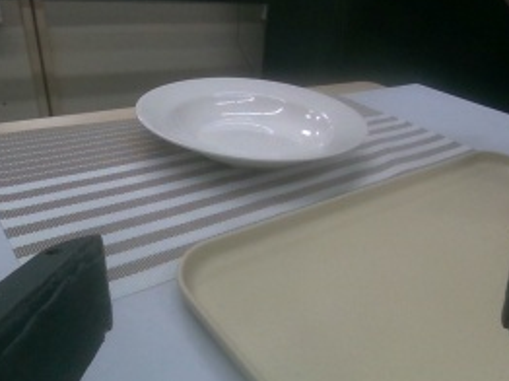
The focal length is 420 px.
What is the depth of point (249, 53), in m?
1.839
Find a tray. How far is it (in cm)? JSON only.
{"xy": [397, 273], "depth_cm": 26.4}
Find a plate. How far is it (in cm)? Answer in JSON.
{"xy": [251, 123], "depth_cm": 44.5}
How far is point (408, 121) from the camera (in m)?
0.531
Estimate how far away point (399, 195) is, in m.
0.351
